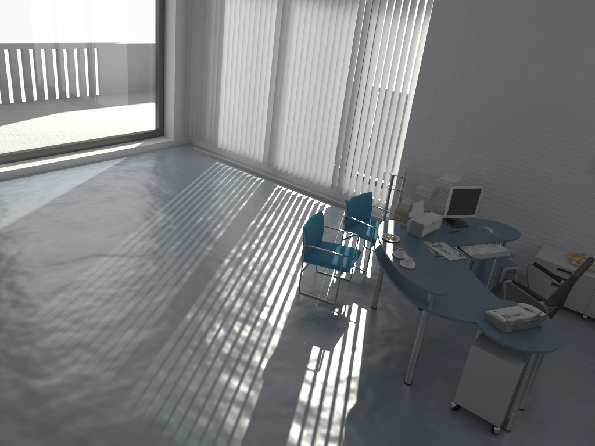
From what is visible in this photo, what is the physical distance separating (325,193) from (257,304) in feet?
10.5

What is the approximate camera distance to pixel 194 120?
28.8 ft

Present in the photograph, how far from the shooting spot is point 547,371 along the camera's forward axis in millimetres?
4437

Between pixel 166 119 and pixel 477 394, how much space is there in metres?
6.99

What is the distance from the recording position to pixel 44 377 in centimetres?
371

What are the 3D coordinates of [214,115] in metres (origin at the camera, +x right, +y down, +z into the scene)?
(-1.38, -1.79, 8.57)

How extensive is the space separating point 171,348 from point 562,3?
489cm

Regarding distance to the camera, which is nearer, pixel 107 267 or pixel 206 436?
pixel 206 436

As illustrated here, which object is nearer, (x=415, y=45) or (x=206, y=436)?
(x=206, y=436)

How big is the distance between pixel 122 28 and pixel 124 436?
21.1 ft

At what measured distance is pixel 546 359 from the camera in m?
4.59

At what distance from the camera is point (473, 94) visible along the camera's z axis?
5.81 m

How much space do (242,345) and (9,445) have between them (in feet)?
5.78

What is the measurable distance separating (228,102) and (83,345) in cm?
518

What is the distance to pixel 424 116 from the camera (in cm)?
624

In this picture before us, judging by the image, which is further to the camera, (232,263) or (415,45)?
(415,45)

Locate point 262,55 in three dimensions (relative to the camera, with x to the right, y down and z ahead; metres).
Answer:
(-0.51, -2.45, 7.53)

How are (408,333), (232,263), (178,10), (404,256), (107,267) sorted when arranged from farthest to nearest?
(178,10) → (232,263) → (107,267) → (408,333) → (404,256)

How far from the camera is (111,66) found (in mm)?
7884

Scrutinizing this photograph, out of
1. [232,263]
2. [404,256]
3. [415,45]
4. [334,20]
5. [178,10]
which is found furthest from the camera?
[178,10]

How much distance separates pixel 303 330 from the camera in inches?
180

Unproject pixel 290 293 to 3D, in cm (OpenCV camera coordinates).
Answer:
(-7, 70, 510)

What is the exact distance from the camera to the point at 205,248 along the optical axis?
573cm
